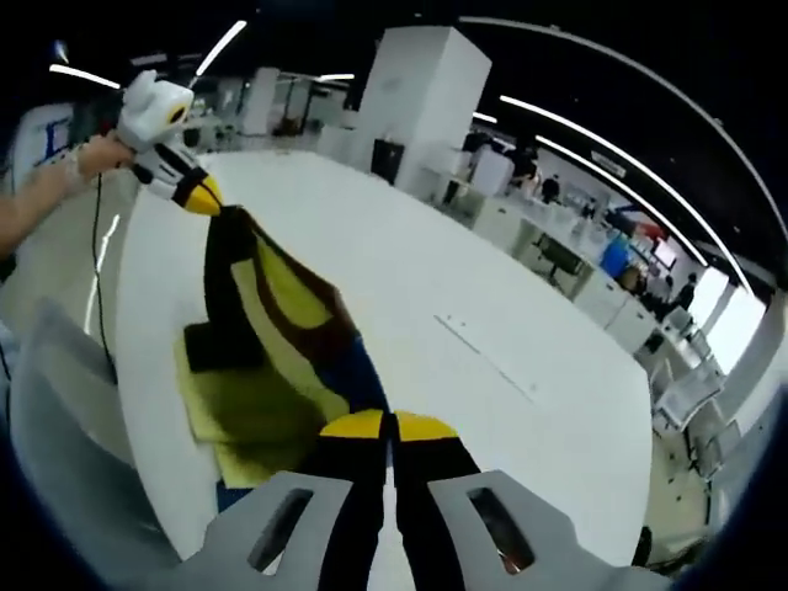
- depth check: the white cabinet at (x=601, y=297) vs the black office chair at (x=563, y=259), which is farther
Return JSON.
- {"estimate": "black office chair"}
